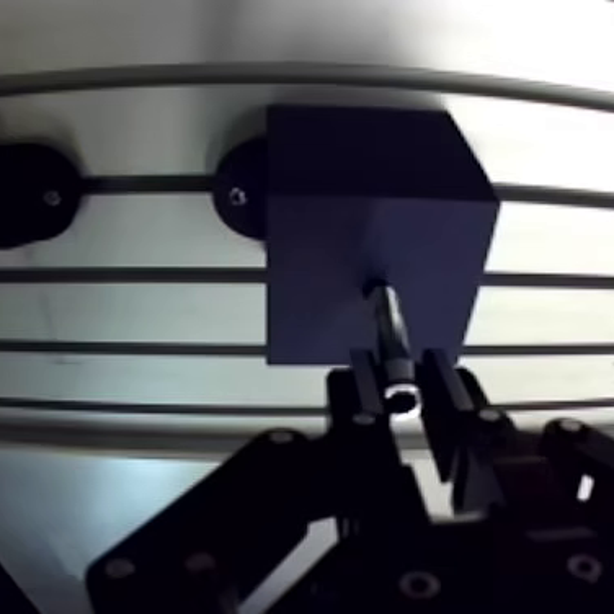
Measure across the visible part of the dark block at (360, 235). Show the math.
Real size ≈ 7.4 cm
Edges: (267, 234), (492, 237)
Size in pixels = √((492 - 267)² + (237 - 234)²) = 225 px
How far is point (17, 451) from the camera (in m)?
0.374
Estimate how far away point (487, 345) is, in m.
0.334
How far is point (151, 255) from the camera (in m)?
0.287
